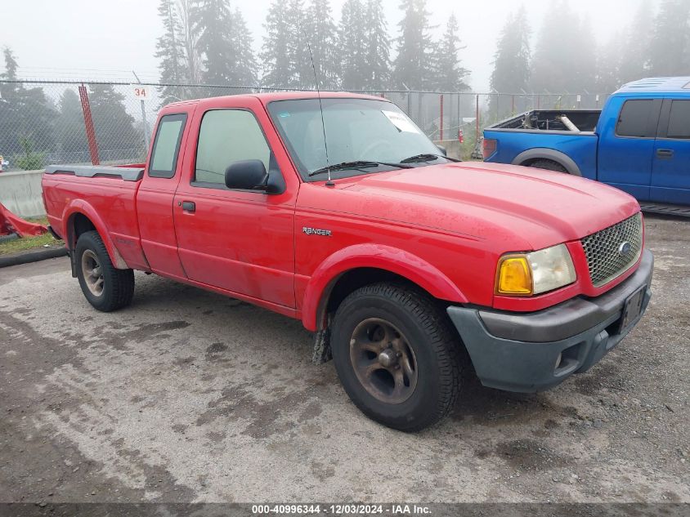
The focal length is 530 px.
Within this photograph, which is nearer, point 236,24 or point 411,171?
point 411,171

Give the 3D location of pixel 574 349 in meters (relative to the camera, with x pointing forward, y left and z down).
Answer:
(2.59, -1.12, 0.44)

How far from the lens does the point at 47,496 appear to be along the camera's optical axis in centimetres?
258

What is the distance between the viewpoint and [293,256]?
326cm

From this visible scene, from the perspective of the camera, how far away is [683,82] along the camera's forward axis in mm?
7676

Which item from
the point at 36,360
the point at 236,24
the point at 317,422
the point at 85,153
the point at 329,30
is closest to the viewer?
the point at 317,422

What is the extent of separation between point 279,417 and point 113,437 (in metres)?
0.95

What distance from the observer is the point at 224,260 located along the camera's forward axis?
12.2 feet

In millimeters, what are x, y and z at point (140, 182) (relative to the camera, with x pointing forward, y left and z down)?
(4404, 1694, -629)

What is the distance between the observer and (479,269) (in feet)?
8.06

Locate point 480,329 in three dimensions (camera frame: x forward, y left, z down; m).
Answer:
(2.49, -0.63, 0.33)

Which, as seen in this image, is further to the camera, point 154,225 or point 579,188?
point 154,225

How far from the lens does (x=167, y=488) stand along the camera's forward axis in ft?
8.54

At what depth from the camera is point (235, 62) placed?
4695 centimetres

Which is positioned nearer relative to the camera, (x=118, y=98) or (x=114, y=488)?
(x=114, y=488)

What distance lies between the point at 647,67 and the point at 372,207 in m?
85.5

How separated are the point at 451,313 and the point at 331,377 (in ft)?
4.55

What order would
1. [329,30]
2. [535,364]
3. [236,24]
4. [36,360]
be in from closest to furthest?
[535,364] → [36,360] → [329,30] → [236,24]

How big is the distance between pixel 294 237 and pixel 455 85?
205ft

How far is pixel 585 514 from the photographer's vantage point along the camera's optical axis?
231 centimetres

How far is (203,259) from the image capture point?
3903 mm

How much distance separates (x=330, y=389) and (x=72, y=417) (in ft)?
5.27

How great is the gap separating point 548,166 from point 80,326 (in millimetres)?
6789
